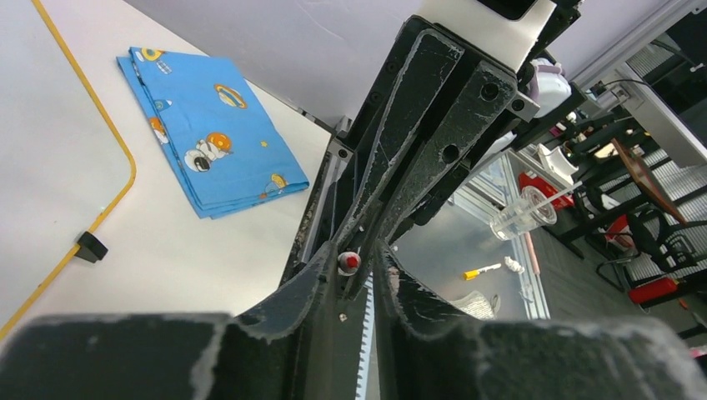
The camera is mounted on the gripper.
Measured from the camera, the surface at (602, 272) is 140.4 in away.
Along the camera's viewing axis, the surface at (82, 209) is 13.1 in out.
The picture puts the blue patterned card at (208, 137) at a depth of 20.3 in.
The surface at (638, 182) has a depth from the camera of 114.9 in.
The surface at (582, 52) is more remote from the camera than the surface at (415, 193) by 17.6 in.
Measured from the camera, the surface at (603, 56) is 24.0 in away.
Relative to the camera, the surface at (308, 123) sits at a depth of 26.9 in.
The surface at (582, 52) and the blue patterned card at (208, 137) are 24.8 in apart.
